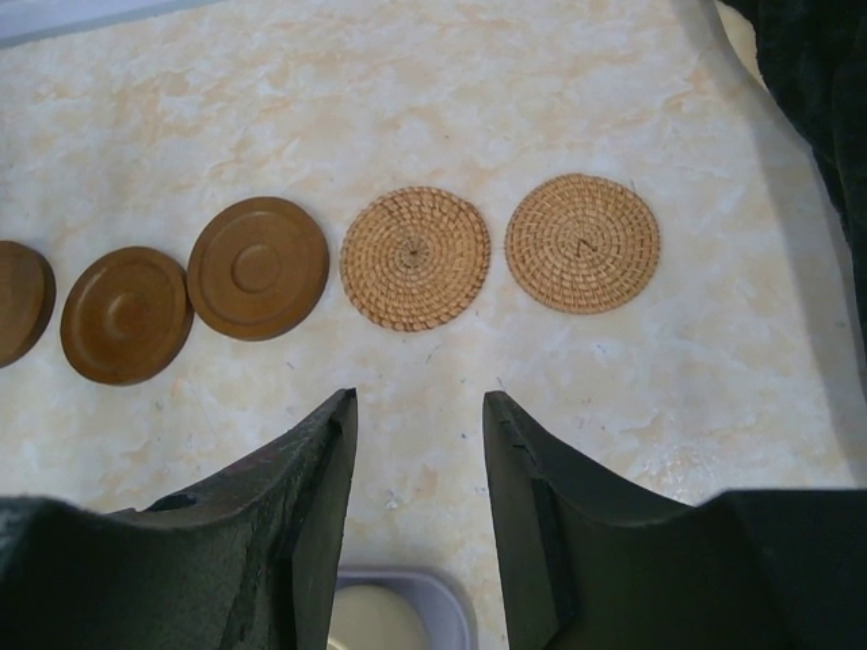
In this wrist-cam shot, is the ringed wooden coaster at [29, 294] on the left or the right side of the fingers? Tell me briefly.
For the ringed wooden coaster at [29, 294], it's left.
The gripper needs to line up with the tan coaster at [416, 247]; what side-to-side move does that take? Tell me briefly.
From here, 0.7 cm left.
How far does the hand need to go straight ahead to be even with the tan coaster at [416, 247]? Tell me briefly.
Close to 20.3 cm.
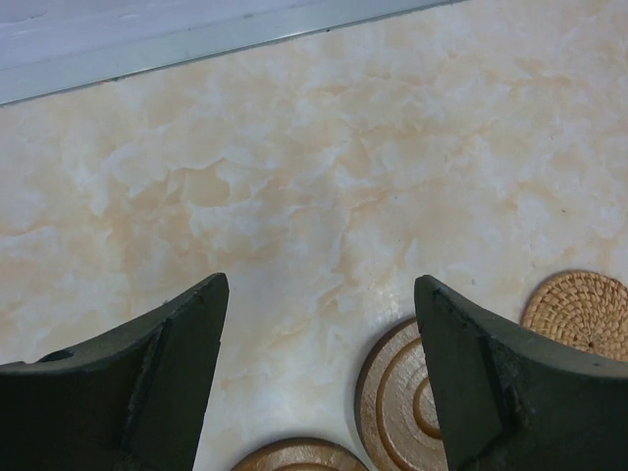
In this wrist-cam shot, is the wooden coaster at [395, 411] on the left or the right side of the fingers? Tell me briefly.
For the wooden coaster at [395, 411], it's right.
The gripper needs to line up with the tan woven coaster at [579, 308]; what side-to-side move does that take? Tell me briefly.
From here, 18.1 cm right.
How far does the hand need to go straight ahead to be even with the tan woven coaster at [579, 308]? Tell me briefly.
Close to 5.3 cm.
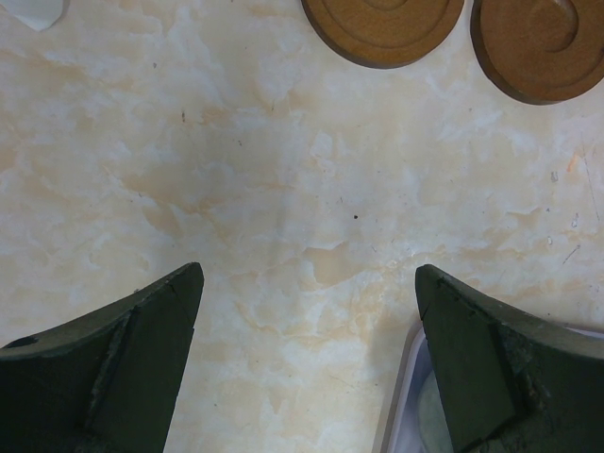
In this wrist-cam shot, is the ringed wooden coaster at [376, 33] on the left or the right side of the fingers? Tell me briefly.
For the ringed wooden coaster at [376, 33], it's right.
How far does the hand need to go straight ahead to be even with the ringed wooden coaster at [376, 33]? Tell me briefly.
Close to 16.4 cm.
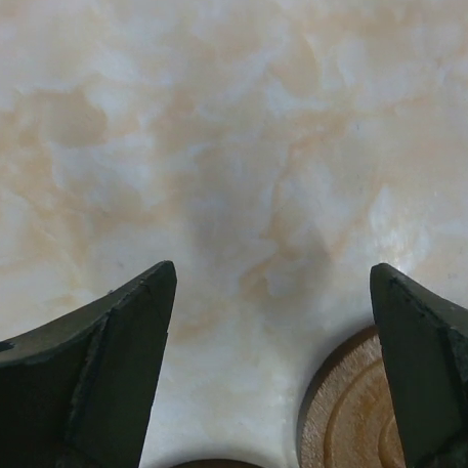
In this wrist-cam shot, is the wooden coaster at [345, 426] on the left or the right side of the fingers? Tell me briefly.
For the wooden coaster at [345, 426], it's right.
